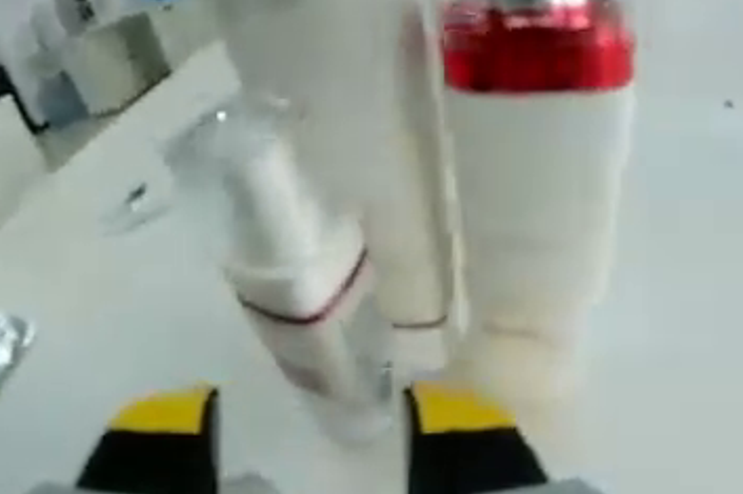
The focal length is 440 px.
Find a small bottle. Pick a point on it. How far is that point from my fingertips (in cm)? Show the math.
Where the fingertips would meet: pixel (348, 374), depth ≈ 12.8 cm
Small bottle: pixel (297, 261), depth ≈ 8.8 cm
Forward = object depth − fingertip depth = 8.8 − 12.8 = -4.0 cm
Right of the fingertips ≈ -1.4 cm
Down from the fingertips ≈ -4.2 cm
Distance = √(forward² + right² + down²) = √((-4.0)² + (-1.4)² + (-4.2)²) = 6.0 cm
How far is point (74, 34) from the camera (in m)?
3.10
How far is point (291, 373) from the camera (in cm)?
10.9
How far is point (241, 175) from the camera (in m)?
0.08
